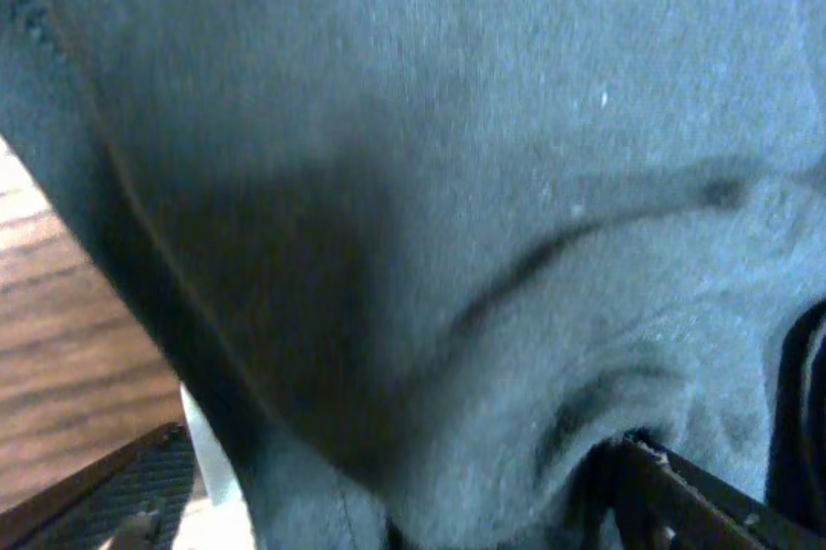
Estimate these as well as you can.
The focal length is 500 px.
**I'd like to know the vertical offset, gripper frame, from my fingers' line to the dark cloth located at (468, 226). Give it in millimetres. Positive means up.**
43

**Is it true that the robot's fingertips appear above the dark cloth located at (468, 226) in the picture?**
no

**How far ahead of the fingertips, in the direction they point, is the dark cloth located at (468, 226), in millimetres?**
8

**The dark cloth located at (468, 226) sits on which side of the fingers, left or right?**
right

